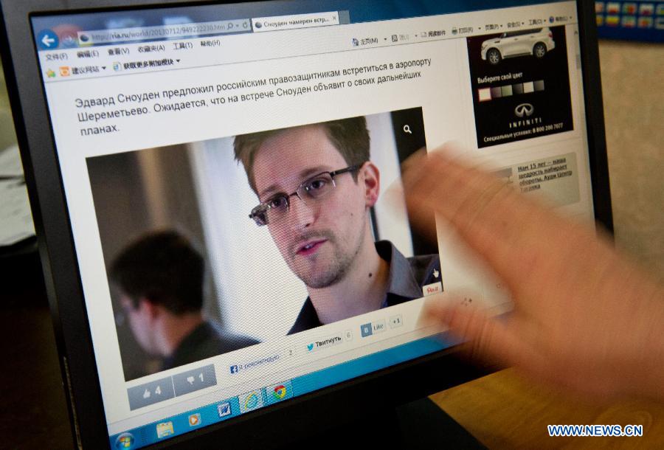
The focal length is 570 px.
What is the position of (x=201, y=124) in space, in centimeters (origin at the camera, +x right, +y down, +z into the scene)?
(-10, -7, 41)

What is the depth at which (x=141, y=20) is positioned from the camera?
15.7 inches

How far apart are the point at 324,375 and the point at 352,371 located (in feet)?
0.08

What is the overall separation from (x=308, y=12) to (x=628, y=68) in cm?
79

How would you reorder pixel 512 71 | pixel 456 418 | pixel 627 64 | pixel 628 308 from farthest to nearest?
pixel 627 64 → pixel 456 418 → pixel 512 71 → pixel 628 308

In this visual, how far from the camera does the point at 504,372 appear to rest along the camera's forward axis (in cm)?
70

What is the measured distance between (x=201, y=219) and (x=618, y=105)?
907 mm

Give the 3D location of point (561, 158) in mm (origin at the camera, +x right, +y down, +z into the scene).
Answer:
(227, -66, 560)

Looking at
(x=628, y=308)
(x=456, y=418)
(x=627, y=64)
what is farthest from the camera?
(x=627, y=64)

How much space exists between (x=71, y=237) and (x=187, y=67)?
0.48 ft

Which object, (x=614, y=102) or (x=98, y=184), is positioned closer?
(x=98, y=184)

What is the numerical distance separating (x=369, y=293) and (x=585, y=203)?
0.86 ft

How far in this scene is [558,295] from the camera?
13.9 inches

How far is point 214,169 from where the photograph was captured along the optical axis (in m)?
0.42

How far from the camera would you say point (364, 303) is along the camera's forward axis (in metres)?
0.48

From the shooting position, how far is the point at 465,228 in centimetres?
38

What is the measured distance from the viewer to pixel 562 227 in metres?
0.38

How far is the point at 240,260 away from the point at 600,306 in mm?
250

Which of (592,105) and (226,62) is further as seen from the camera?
(592,105)

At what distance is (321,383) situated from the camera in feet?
1.53

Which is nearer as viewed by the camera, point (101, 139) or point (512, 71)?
point (101, 139)

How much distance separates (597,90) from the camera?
0.57 metres

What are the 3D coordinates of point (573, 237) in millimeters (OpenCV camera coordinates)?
(158, 8, 369)
